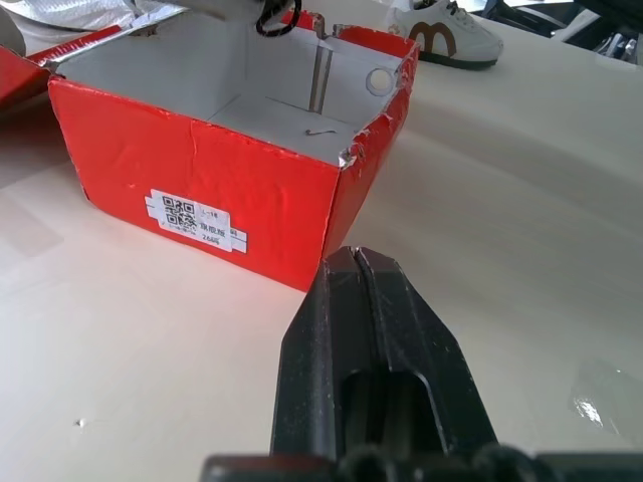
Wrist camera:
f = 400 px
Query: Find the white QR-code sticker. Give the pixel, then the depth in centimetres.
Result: (195,218), 21.1 centimeters
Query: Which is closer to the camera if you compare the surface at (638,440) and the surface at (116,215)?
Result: the surface at (638,440)
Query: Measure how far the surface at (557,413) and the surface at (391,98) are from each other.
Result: 18.4 centimeters
